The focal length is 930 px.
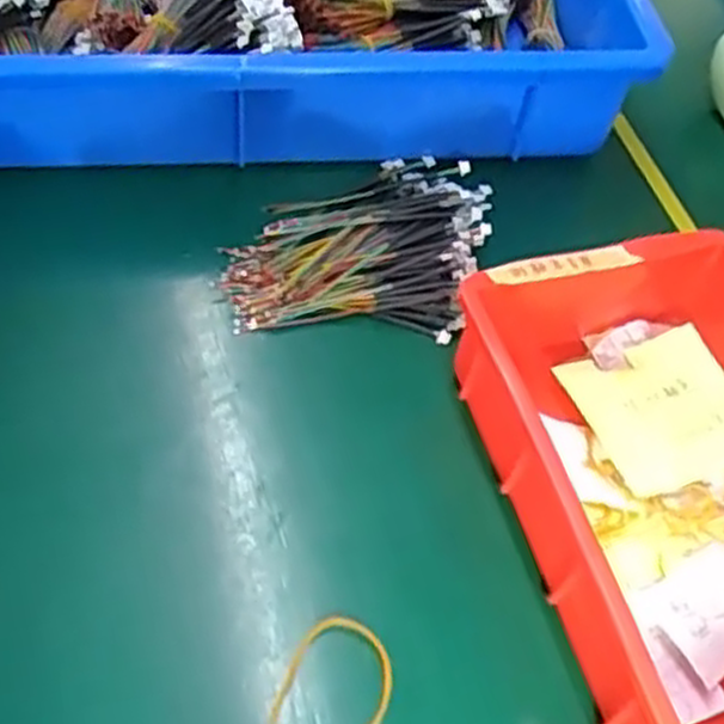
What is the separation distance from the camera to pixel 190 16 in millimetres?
506

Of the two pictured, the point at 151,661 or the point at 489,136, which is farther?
the point at 489,136

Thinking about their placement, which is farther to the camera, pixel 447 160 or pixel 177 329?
pixel 447 160

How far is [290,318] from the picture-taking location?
451mm

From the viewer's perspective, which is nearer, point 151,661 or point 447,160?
point 151,661

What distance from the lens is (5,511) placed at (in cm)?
37.5

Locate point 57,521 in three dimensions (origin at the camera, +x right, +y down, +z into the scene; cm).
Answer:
(-12.3, 6.4, 37.8)

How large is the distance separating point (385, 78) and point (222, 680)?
11.35 inches

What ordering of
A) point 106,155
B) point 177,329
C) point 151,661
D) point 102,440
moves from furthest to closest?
point 106,155 > point 177,329 > point 102,440 > point 151,661

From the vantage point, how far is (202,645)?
13.99 inches

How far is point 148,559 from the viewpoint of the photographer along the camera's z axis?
1.223 feet

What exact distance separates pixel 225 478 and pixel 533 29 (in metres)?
0.364

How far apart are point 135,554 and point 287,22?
0.279 meters

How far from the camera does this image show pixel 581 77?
475 millimetres

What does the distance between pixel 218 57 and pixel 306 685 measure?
28.6 centimetres

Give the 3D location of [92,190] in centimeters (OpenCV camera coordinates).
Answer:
(-14.7, -9.3, 49.5)

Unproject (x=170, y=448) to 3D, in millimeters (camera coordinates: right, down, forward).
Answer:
(-83, 37, 401)

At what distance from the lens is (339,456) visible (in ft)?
1.354

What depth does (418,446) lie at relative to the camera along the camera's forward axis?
1.376 feet

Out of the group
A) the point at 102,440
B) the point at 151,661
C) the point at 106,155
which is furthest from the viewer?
the point at 106,155

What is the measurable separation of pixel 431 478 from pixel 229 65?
219 mm

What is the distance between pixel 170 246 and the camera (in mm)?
470

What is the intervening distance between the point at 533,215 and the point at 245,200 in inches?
6.02
